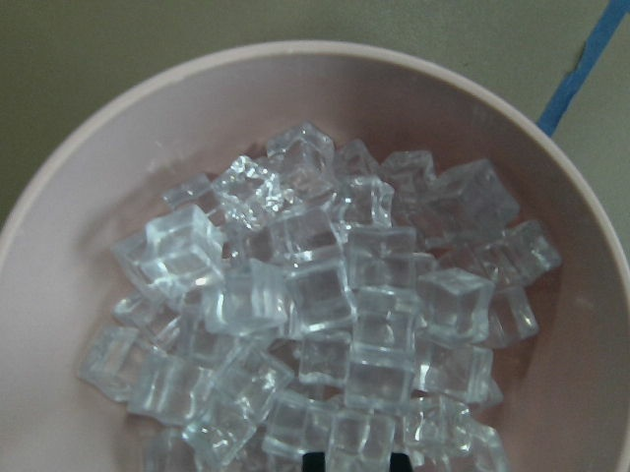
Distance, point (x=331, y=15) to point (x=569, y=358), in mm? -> 181 millimetres
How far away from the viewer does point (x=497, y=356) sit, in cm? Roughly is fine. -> 19 centimetres
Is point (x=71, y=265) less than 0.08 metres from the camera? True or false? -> false
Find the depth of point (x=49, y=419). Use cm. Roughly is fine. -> 16 centimetres
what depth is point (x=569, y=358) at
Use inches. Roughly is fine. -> 6 inches
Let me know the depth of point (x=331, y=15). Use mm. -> 220 millimetres
